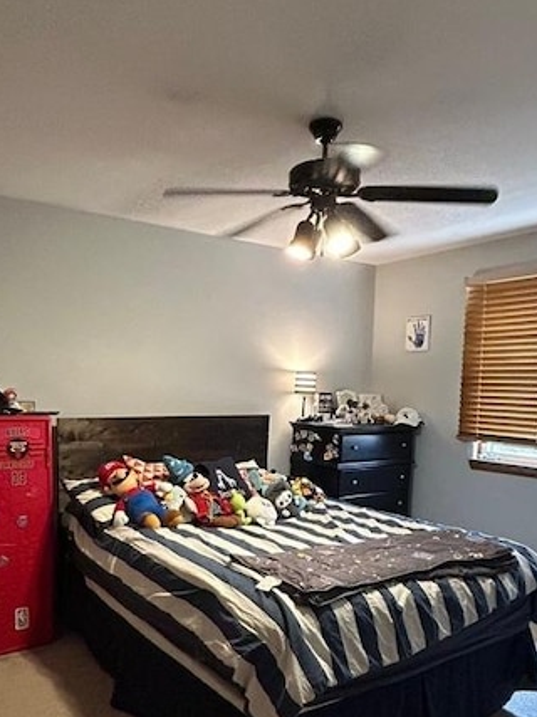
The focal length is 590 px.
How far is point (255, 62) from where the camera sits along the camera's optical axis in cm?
209

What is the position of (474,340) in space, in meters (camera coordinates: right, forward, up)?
(1.49, 4.49, 0.09)

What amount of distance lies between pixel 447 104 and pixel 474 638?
6.91 feet

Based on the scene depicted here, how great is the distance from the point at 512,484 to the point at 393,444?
89 centimetres

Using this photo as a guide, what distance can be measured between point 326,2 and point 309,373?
312 cm

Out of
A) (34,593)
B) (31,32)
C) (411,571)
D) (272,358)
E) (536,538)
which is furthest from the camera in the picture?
(272,358)

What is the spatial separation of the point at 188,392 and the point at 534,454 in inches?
95.9

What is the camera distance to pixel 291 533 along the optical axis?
3.03 metres

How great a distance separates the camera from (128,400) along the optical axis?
393cm

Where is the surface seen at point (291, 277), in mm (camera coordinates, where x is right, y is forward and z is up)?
(157, 4772, 580)

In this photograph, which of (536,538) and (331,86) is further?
(536,538)

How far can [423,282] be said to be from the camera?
16.1 ft

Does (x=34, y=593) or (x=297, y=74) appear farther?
(x=34, y=593)

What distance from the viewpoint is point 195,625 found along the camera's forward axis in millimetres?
2028

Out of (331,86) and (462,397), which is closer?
(331,86)

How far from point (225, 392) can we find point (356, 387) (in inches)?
52.2

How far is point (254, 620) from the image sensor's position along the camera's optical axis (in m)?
1.87

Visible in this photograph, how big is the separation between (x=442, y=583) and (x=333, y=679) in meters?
0.70

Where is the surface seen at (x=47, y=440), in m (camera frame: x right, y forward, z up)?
(-1.23, 3.15, -0.48)

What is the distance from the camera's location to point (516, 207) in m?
3.67

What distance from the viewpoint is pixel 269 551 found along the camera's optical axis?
102 inches

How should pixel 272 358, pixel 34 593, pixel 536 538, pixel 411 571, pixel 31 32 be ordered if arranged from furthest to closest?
pixel 272 358
pixel 536 538
pixel 34 593
pixel 411 571
pixel 31 32

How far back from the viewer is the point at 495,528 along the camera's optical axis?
13.7ft
